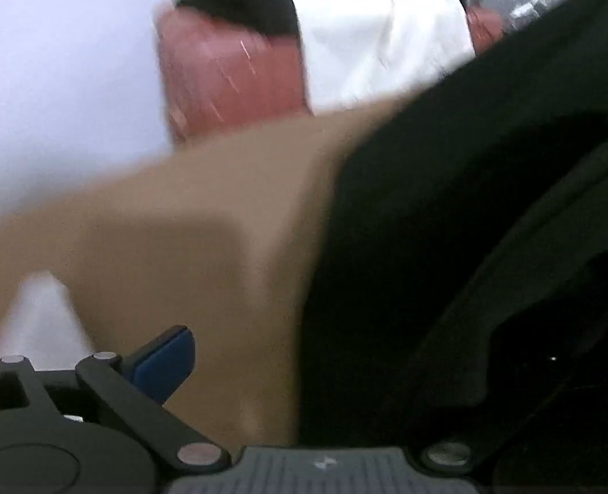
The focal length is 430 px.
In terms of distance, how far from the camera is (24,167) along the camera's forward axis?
63.0 centimetres

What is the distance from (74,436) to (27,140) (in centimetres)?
73.1

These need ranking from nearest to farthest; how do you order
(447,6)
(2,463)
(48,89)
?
1. (2,463)
2. (447,6)
3. (48,89)

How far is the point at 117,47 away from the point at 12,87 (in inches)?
7.52

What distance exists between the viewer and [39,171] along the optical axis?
0.649 metres

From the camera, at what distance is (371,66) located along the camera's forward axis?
0.420m

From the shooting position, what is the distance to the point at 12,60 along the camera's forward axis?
0.519 meters

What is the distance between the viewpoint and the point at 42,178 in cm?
65.7

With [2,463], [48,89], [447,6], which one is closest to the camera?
[2,463]

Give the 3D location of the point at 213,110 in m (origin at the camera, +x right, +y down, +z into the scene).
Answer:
(-0.096, -0.143, 0.428)

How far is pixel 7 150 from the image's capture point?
0.597 meters

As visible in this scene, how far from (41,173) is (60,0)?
30.4cm

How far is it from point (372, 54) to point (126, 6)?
0.424 m

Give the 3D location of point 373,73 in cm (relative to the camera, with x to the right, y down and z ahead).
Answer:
(7.2, -18.4, 42.4)

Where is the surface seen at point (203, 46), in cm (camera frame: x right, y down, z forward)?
(-10.6, -20.8, 40.2)

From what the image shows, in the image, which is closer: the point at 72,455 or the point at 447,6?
the point at 72,455

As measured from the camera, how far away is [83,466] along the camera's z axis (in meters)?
0.055

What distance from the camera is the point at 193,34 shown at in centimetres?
42.1

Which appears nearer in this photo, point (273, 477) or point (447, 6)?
point (273, 477)

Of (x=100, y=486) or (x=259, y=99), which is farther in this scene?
(x=259, y=99)

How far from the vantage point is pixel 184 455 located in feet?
0.206

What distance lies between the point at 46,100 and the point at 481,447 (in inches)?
29.54

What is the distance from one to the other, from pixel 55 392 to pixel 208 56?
392mm
